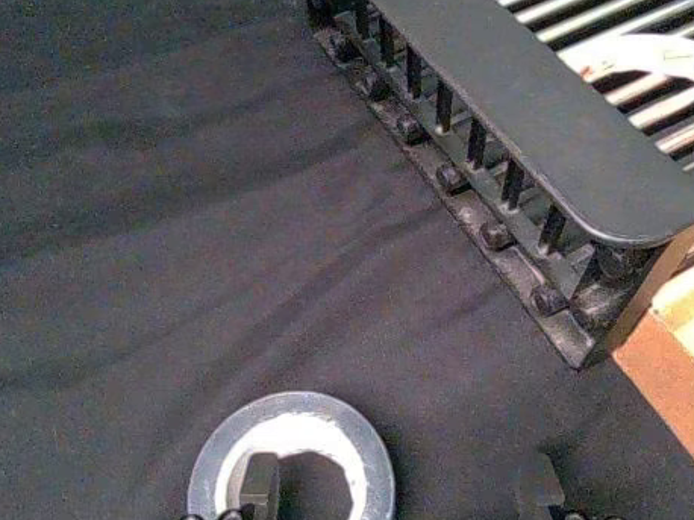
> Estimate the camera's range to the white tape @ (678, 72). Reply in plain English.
In camera coordinates, the white tape @ (678, 72) has a depth of 25.1 centimeters.
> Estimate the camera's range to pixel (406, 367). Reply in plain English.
In camera coordinates, pixel (406, 367) has a depth of 20.7 centimeters.
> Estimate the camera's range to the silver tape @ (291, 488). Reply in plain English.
In camera coordinates, the silver tape @ (291, 488) has a depth of 18.8 centimeters.
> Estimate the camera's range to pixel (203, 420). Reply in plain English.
In camera coordinates, pixel (203, 420) has a depth of 20.6 centimeters.
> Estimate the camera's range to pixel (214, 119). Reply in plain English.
In camera coordinates, pixel (214, 119) has a depth of 28.7 centimeters.
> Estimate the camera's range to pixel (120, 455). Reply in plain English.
In camera coordinates, pixel (120, 455) has a depth of 20.2 centimeters.
